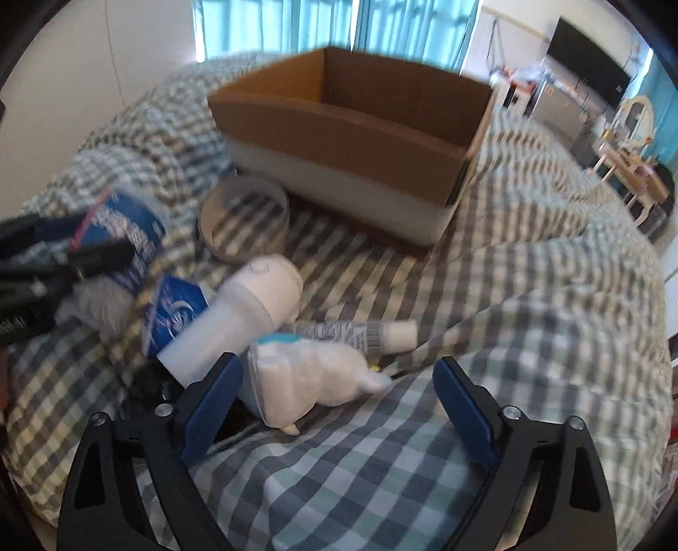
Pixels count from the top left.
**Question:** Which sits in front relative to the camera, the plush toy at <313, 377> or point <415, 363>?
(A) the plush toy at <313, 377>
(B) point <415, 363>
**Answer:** A

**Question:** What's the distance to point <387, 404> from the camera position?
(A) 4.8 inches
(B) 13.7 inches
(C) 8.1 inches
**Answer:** A

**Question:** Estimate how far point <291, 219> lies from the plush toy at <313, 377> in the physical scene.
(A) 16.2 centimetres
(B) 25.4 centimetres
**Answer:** A

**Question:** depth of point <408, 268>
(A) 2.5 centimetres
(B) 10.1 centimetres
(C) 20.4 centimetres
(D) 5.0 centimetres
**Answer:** C

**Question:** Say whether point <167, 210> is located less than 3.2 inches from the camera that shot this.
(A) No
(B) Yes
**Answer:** A

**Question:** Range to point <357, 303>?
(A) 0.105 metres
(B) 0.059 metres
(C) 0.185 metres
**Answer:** C

